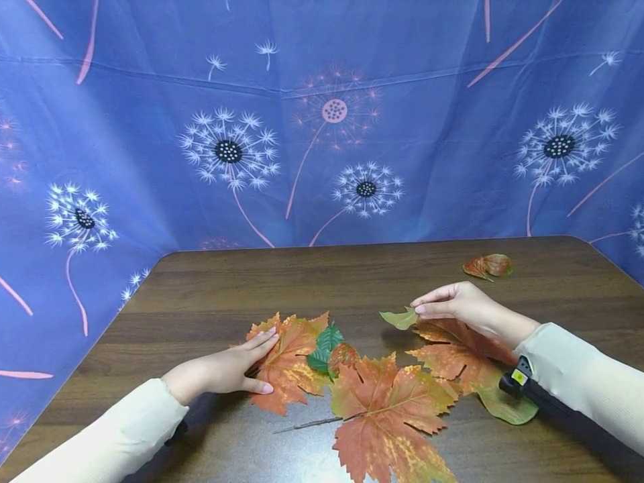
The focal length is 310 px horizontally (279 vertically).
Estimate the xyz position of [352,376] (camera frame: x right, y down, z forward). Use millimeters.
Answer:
(45, 218, 452)

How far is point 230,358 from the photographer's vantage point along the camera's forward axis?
434mm

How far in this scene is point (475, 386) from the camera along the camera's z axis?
0.43m

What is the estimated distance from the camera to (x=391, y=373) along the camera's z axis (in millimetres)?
461

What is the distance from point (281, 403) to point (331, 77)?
1.782 feet

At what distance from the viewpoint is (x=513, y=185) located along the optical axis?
64.8 cm

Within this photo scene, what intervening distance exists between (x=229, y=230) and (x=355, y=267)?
310 mm

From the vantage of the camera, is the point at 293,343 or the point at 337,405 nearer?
the point at 337,405

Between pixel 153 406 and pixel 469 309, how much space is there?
1.308 feet

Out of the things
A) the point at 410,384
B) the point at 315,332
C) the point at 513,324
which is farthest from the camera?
the point at 315,332

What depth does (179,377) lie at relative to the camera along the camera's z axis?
1.215 feet

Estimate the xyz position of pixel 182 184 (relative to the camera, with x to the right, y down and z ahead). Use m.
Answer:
(-0.285, -0.128, 0.641)

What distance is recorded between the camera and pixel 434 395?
424 millimetres

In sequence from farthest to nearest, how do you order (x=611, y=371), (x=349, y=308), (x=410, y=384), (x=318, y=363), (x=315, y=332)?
1. (x=349, y=308)
2. (x=315, y=332)
3. (x=318, y=363)
4. (x=410, y=384)
5. (x=611, y=371)

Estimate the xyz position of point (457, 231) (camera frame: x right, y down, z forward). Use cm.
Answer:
(32.2, -2.7, 73.5)

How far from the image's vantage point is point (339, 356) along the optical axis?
0.47 metres

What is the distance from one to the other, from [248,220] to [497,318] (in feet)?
1.71

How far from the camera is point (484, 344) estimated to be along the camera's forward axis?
1.604ft

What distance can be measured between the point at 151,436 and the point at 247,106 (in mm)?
515

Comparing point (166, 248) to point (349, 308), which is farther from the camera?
point (166, 248)

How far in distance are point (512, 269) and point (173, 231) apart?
764 mm

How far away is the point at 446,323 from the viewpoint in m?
0.53

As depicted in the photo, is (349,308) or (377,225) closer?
(349,308)
